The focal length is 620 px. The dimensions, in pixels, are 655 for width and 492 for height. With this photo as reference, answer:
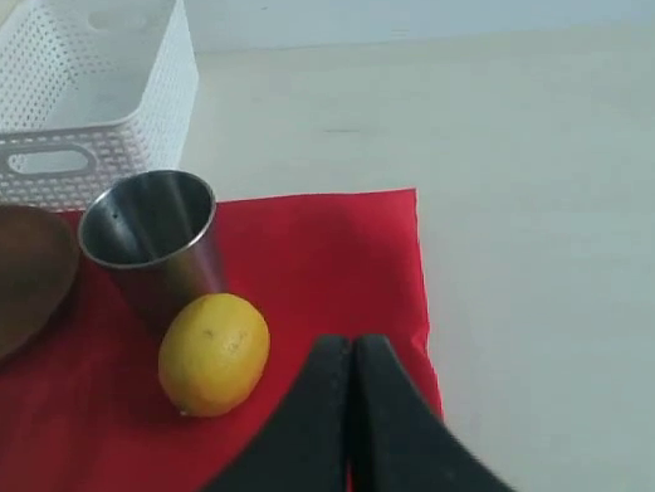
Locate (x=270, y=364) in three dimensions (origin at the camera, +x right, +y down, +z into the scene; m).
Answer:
(-0.033, 0.069, 0.370)

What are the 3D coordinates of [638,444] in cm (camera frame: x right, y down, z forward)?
(15.9, 10.1, 32.3)

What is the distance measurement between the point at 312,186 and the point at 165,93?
135mm

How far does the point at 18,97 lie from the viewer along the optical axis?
20.28 inches

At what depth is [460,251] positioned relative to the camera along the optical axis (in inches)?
16.51

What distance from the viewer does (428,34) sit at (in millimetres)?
602

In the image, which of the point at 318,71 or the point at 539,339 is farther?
the point at 318,71

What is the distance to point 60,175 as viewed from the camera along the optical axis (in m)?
0.45

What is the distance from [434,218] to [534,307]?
0.10 m

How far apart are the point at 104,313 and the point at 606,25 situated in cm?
51.7

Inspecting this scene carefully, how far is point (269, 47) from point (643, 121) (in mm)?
355

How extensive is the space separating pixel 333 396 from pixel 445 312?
30.5 cm

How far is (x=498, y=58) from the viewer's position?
56.7cm

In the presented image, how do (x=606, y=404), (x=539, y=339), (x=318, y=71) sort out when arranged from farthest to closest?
(x=318, y=71)
(x=539, y=339)
(x=606, y=404)

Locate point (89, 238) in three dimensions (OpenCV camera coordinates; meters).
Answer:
(-0.134, -0.005, 0.358)

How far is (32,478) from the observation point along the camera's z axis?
0.34 m

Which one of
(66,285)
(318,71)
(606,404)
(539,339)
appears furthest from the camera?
(318,71)

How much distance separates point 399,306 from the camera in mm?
366

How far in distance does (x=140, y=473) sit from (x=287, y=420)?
28.5 cm

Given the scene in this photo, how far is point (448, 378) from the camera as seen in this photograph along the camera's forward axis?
35.8cm

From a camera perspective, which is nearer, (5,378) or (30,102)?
(5,378)

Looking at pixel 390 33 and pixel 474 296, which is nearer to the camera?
pixel 474 296

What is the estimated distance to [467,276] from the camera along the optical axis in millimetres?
404
